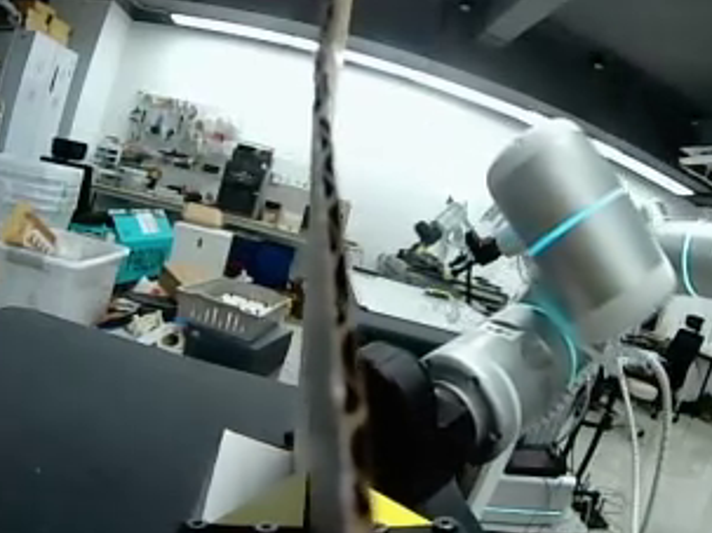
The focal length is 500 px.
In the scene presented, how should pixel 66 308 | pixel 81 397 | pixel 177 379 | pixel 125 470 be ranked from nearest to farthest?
pixel 125 470 → pixel 81 397 → pixel 177 379 → pixel 66 308

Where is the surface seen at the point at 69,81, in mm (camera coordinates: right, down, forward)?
(-2617, -1781, 3829)

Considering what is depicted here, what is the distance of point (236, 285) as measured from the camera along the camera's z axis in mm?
1488

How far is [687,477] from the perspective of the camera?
9.439 ft

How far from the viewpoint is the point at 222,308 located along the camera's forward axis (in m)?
1.227

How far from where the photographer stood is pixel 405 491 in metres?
0.283

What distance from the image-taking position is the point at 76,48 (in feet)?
12.992

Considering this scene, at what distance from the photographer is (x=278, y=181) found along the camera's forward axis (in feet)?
15.628

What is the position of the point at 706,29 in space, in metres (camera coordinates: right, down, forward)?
(2.825, -1.949, 2.910)

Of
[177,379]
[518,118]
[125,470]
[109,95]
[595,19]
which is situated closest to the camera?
[125,470]

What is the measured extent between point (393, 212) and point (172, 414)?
4658 mm

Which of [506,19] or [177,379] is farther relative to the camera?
[506,19]

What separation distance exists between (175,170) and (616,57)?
4.618 metres

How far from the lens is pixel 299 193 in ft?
15.395

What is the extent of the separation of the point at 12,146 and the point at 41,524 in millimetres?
4037

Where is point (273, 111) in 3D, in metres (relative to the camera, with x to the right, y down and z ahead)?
(-0.820, -1.593, 4.851)

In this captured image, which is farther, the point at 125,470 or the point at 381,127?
the point at 381,127

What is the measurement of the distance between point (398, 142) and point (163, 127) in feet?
7.968

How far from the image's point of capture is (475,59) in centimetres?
448.6

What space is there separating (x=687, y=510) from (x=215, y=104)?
533.8 cm

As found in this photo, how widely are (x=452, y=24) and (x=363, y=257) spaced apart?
2.525 metres

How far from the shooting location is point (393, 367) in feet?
0.944

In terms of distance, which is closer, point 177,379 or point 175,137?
point 177,379
